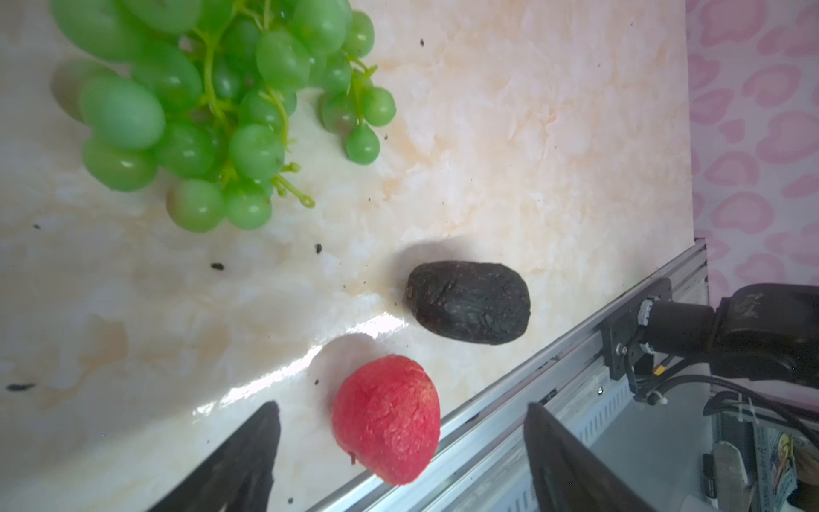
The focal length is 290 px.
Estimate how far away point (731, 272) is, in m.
0.53
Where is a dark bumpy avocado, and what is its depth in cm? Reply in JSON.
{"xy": [467, 299], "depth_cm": 16.4}
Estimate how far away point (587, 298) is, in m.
0.32
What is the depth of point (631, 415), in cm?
37.8
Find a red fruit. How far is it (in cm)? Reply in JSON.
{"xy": [385, 406], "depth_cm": 13.3}
